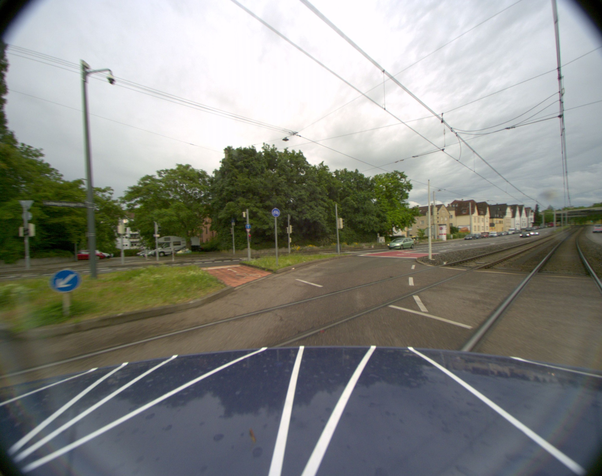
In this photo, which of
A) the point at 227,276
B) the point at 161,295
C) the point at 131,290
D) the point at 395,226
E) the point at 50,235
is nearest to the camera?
the point at 161,295

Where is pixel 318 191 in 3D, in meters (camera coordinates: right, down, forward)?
(1.99, -6.09, 26.63)

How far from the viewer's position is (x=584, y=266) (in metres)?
10.4

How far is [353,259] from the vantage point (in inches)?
561

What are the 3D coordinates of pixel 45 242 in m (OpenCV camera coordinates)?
(-20.47, 0.15, 16.83)

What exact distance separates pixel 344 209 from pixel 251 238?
16.2 metres

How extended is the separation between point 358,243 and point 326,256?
16543 millimetres

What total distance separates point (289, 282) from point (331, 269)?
2655 millimetres

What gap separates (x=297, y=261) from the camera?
12714 mm

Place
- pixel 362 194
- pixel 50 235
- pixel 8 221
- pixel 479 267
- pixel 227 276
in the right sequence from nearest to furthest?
pixel 227 276 < pixel 479 267 < pixel 8 221 < pixel 50 235 < pixel 362 194

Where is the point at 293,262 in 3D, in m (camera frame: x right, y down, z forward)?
(-0.50, 1.29, 12.29)

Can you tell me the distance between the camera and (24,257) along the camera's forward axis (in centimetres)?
1526

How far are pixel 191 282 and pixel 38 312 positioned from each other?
9.68 ft

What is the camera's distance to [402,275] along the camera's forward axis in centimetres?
847

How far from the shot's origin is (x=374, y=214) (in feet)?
110

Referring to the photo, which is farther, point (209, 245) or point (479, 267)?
point (209, 245)

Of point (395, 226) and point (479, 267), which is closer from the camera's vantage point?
point (479, 267)

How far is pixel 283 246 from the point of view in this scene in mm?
26490

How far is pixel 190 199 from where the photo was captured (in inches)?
1142

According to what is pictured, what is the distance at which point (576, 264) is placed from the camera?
11.1 meters

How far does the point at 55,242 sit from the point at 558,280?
3260cm

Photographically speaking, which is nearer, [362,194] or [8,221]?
[8,221]

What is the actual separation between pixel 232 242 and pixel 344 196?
1789cm
